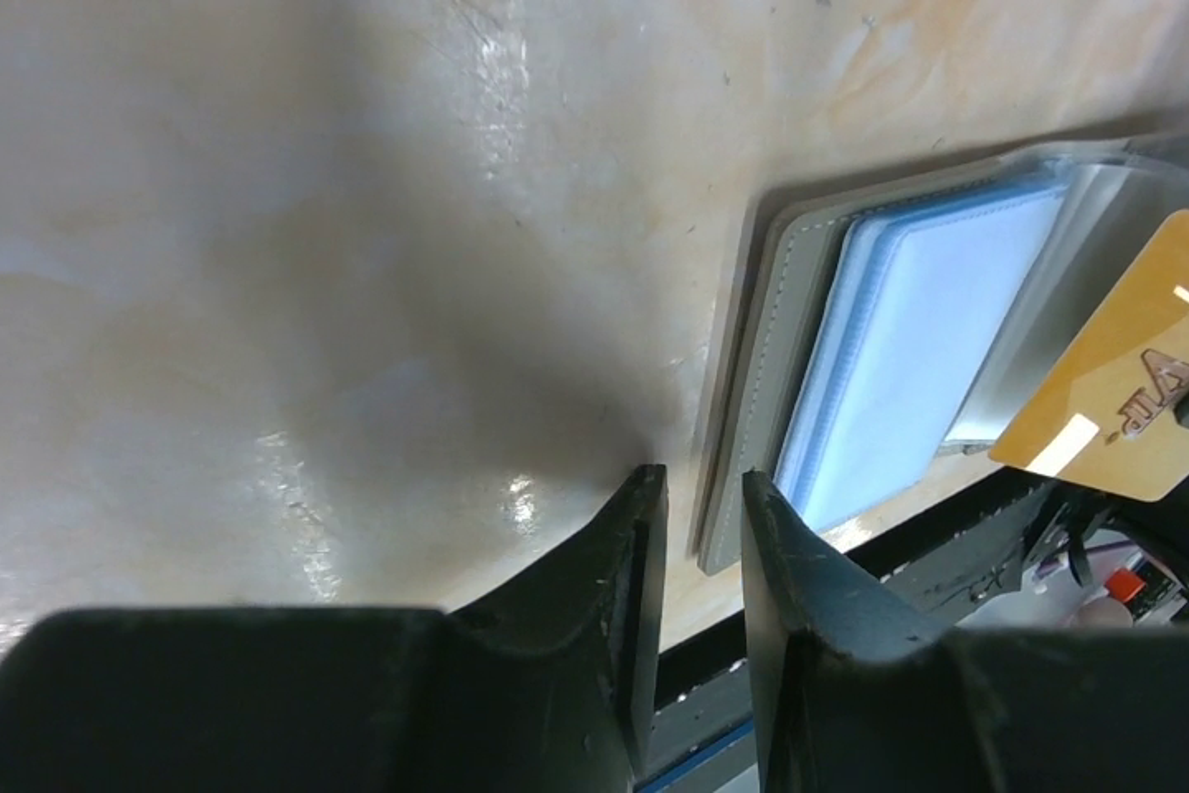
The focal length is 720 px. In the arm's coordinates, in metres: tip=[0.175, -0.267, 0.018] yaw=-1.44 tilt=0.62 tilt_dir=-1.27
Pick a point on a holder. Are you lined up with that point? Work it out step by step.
Holder: pixel (912, 347)
Where the gripper would land if lowered straight down: (678, 466)
Gap right in the image ≈ 0.052 m
Gap up in the image ≈ 0.017 m
Image right, in the arm's axes = (cos(yaw), sin(yaw)) = (cos(-1.44), sin(-1.44)) = (0.130, -0.991)
Image up, in the arm's axes = (-sin(yaw), cos(yaw)) = (0.991, 0.130)
Move = gap right × image right + gap up × image up = 0.052 × (0.130, -0.991) + 0.017 × (0.991, 0.130) = (0.024, -0.049) m
New position = tip + move = (0.175, -0.267) + (0.024, -0.049) = (0.199, -0.316) m
Length of the move = √(0.024² + (-0.049)²) = 0.055 m
Lined up (within 0.02 m)? 0.055 ≥ 0.02, so no
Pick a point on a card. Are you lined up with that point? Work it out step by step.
Card: pixel (1168, 356)
Where the gripper would land if lowered straight down: (678, 466)
Gap right in the image ≈ 0.116 m
Gap up in the image ≈ 0.004 m
Image right, in the arm's axes = (cos(yaw), sin(yaw)) = (cos(-1.44), sin(-1.44)) = (0.130, -0.991)
Image up, in the arm's axes = (-sin(yaw), cos(yaw)) = (0.991, 0.130)
Move = gap right × image right + gap up × image up = 0.116 × (0.130, -0.991) + 0.004 × (0.991, 0.130) = (0.019, -0.114) m
New position = tip + move = (0.175, -0.267) + (0.019, -0.114) = (0.194, -0.381) m
Length of the move = √(0.019² + (-0.114)²) = 0.116 m
Lined up (within 0.02 m)? 0.116 ≥ 0.02, so no
